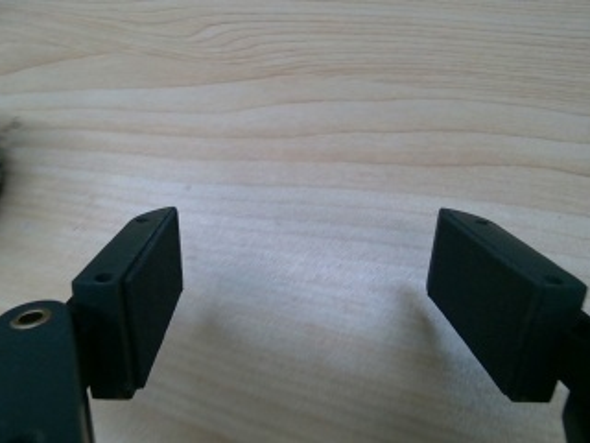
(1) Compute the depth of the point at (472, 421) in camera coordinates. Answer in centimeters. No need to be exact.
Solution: 10
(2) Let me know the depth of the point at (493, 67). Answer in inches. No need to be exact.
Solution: 7
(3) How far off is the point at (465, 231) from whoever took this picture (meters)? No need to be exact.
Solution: 0.09
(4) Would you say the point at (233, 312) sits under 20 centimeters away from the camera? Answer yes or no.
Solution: Yes
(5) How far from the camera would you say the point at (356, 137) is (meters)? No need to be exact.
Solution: 0.15
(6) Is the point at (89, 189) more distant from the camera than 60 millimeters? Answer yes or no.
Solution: Yes
